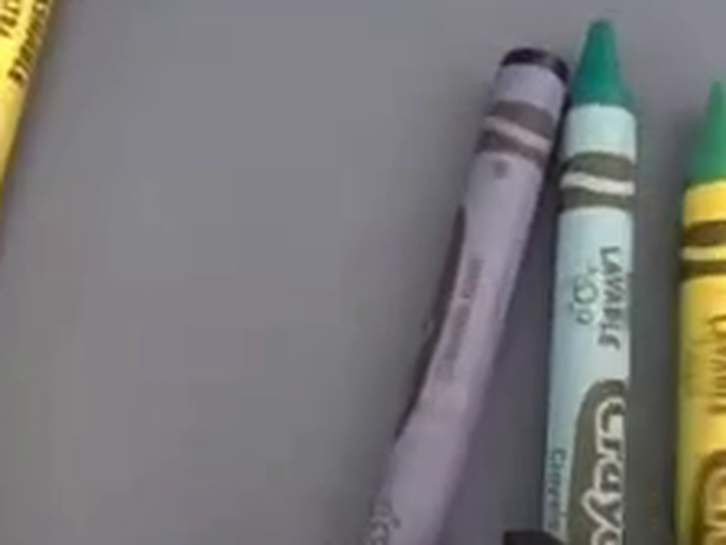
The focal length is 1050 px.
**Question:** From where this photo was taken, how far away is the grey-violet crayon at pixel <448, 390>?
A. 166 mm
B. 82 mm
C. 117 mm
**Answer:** C

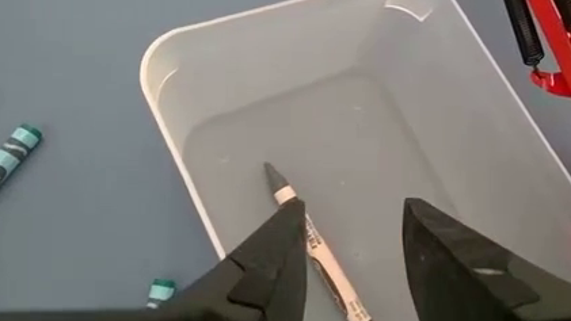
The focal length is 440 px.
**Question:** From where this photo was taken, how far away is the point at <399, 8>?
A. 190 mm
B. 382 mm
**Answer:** A

